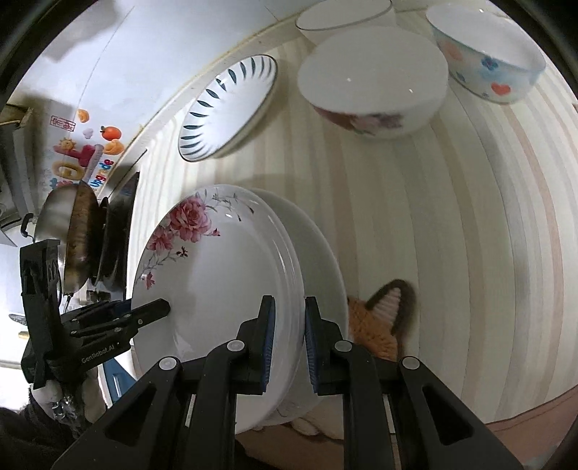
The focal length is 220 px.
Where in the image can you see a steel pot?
(69, 239)

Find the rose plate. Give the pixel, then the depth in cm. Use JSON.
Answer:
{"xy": [217, 289], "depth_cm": 18.0}

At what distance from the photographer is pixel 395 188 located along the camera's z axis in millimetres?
144

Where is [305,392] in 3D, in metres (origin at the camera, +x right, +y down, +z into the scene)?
(0.012, 0.093, 0.121)

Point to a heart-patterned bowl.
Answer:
[488,62]

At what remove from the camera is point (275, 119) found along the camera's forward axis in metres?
0.21

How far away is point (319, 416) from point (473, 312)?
14.3 centimetres

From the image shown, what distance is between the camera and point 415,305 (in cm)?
12.7

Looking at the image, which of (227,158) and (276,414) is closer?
(276,414)

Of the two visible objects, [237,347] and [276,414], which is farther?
[276,414]

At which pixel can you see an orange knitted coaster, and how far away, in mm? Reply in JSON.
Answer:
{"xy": [376, 325], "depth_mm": 138}

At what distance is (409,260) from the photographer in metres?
0.13

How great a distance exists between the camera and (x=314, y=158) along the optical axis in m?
0.18

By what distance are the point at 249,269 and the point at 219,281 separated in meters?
0.04

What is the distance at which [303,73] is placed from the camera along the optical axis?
13.1cm

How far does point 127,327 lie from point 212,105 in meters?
0.33

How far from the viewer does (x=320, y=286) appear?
131 mm

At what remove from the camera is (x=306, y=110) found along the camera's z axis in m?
0.19

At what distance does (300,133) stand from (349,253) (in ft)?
0.41

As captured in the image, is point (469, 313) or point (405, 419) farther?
point (469, 313)

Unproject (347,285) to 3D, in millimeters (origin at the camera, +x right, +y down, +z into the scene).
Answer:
(43, 27, 154)
